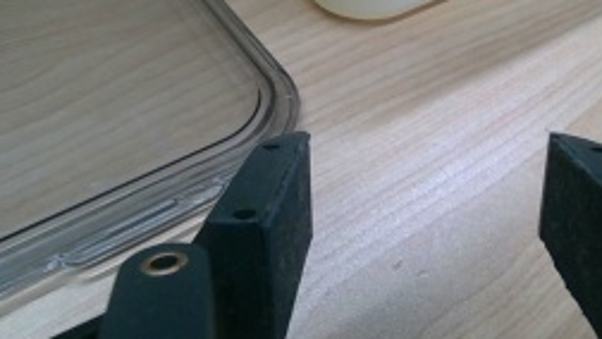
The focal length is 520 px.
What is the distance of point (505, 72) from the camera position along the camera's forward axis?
17.4 cm

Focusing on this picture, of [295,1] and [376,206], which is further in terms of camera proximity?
[295,1]

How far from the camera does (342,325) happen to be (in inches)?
4.93

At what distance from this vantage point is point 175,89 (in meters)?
0.174

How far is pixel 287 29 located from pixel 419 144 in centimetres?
7.0

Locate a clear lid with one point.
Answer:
[266, 96]

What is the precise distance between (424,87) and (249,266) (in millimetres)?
115

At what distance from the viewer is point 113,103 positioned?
0.172 m

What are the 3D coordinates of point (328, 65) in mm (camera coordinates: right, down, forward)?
(10, -36, 180)

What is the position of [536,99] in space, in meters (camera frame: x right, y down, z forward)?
(0.080, -0.024, 0.165)

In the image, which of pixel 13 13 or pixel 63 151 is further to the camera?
pixel 13 13

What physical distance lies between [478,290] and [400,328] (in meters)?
0.023

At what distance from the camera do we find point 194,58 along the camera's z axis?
183mm

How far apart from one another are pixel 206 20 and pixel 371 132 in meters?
0.080

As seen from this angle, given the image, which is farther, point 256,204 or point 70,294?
point 70,294

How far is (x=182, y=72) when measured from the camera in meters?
0.179

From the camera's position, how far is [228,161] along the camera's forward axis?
153mm

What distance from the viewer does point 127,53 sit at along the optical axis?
0.609 feet
